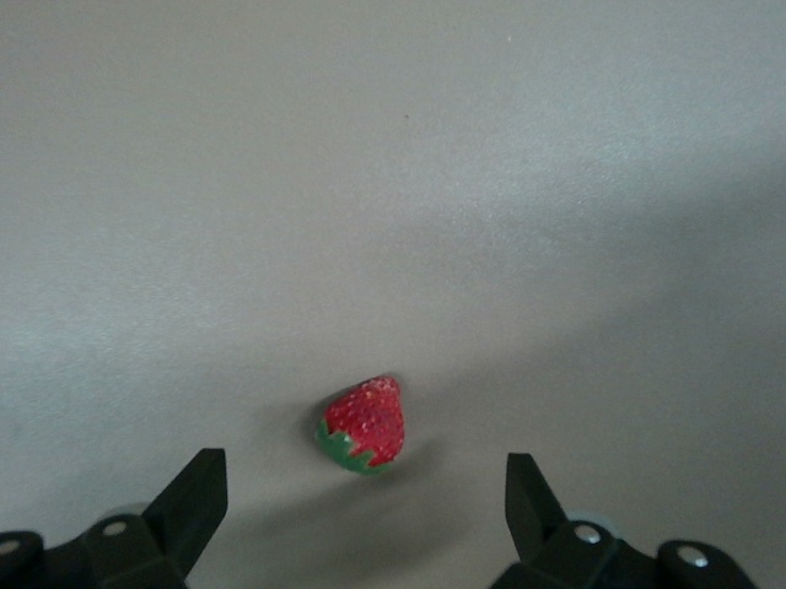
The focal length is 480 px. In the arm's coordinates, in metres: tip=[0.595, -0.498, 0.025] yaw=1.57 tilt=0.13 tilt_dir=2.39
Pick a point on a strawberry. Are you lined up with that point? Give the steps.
Strawberry: pixel (361, 426)
Spot straight below the gripper: (366, 472)
Error right in the image ≈ -0.002 m
Error up in the image ≈ 0.017 m
Image right, in the arm's axes = (cos(yaw), sin(yaw)) = (cos(1.57), sin(1.57)) = (0.001, 1.000)
Image up, in the arm's axes = (-sin(yaw), cos(yaw)) = (-1.000, 0.001)
Move = error right * image right + error up * image up = -0.002 * (0.001, 1.000) + 0.017 * (-1.000, 0.001) = (-0.017, -0.002) m
New position = tip + move = (0.595, -0.498) + (-0.017, -0.002) = (0.578, -0.500) m
Length of the move = sqrt((-0.017)^2 + (-0.002)^2) = 0.017 m
Lined up (within 0.02 m)? 0.017 < 0.02, so yes
